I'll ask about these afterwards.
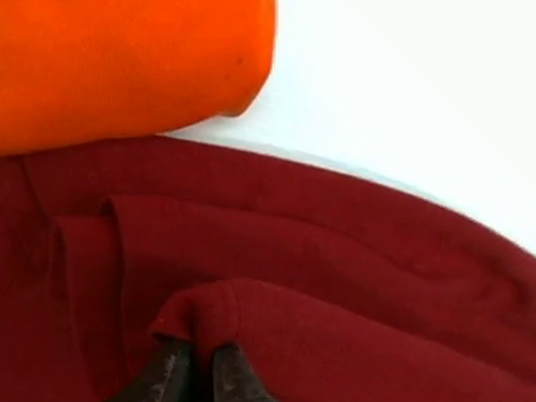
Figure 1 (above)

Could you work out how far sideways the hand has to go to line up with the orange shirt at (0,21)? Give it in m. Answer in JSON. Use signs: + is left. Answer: {"left_m": 0.054}
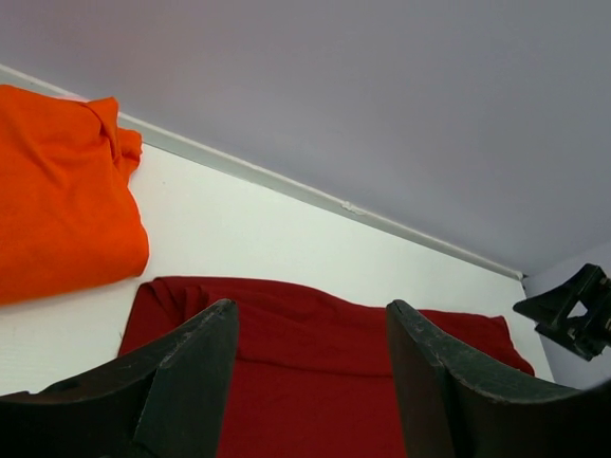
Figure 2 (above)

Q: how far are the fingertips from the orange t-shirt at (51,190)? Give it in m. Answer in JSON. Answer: {"result_m": 0.314}
